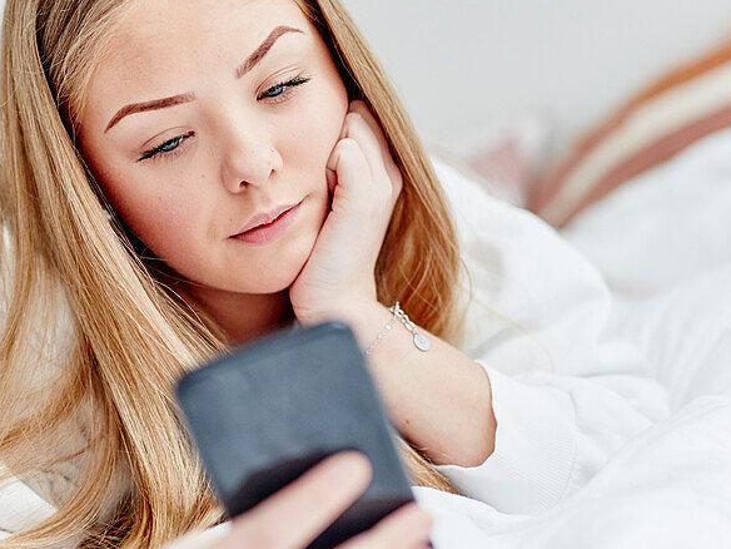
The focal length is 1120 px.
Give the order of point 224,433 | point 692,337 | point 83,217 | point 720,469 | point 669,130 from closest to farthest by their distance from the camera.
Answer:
1. point 224,433
2. point 720,469
3. point 83,217
4. point 692,337
5. point 669,130

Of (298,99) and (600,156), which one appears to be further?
(600,156)

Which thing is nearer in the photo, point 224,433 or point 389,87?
point 224,433

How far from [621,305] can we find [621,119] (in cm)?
42

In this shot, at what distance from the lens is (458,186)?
113cm

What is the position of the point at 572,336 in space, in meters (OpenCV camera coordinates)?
(0.19, 0.06, 1.02)

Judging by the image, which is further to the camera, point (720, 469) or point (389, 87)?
point (389, 87)

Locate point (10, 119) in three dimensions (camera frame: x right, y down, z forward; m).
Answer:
(-0.28, -0.12, 0.88)

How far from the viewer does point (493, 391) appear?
880 millimetres

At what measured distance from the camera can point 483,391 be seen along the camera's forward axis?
890 mm

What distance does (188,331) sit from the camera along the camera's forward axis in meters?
0.89

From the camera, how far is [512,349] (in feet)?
3.35

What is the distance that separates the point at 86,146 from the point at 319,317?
0.22 m

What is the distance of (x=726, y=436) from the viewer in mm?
714

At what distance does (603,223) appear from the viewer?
139 cm

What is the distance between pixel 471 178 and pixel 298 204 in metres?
0.40

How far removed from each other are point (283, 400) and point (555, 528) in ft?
0.63

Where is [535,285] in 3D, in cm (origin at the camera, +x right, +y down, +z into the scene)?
(16, 1, 105)

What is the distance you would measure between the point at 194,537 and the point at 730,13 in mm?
1479

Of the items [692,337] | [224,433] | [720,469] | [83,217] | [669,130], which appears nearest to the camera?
[224,433]

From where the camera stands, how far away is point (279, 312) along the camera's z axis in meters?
0.98

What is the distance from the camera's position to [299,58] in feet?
2.74

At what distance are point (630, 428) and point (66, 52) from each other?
0.54m
